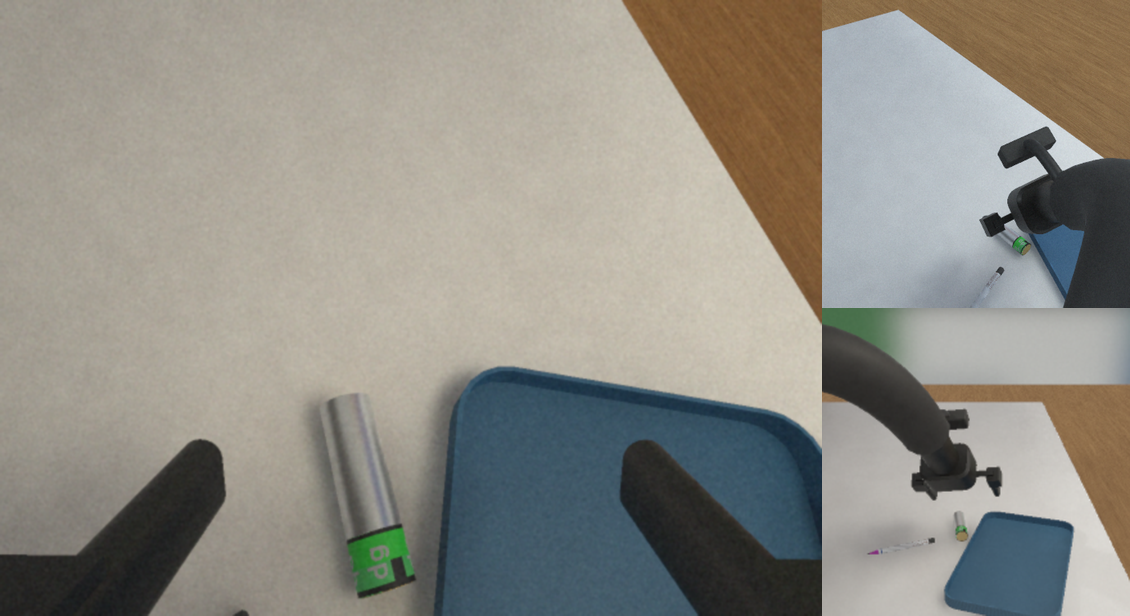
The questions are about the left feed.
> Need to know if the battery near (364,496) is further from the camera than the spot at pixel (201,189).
No.
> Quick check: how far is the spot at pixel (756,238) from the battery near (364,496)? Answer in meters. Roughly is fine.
Best guess: 0.28 meters.
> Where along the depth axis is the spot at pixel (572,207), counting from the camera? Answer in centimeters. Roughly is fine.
Its depth is about 29 centimeters.
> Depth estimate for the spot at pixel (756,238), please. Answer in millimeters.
Its depth is about 295 millimeters.
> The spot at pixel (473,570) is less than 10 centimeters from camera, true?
No.
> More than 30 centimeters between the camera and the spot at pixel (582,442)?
No.
